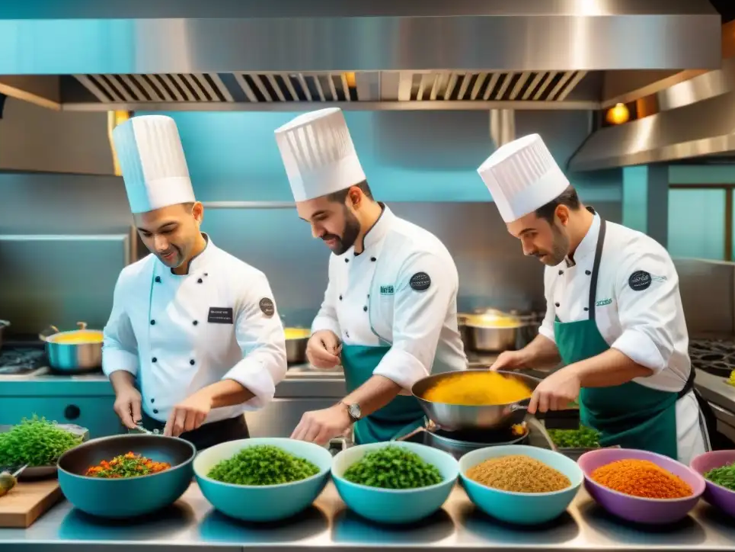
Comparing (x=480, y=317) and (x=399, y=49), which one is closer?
(x=399, y=49)

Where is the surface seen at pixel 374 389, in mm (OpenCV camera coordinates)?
(20, 328, 1982)

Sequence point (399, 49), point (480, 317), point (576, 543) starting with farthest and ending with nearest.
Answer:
1. point (480, 317)
2. point (399, 49)
3. point (576, 543)

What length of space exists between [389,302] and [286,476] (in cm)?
100

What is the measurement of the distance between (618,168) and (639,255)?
2.06 metres

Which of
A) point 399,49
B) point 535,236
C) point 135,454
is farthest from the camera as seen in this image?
point 535,236

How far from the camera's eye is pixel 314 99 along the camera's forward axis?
287 cm

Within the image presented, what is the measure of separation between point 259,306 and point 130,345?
1.80 feet

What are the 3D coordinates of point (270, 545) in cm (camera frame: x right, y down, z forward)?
(-19, 52, 133)

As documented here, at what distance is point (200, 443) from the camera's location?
2.39 meters

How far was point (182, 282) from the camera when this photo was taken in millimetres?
2414

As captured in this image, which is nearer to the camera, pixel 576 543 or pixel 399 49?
pixel 576 543

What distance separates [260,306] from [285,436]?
46.6 inches

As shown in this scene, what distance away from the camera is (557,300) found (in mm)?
2486

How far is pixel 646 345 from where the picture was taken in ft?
6.55

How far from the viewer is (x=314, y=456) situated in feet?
5.14

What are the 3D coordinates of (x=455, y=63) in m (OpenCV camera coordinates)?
(0.24, -0.58, 1.90)

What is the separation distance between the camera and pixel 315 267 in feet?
13.7

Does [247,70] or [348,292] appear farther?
[348,292]

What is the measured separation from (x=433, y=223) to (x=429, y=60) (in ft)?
7.36

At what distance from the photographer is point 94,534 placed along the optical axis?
1364mm

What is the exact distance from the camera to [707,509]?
1.47 meters

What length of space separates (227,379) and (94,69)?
3.27 ft
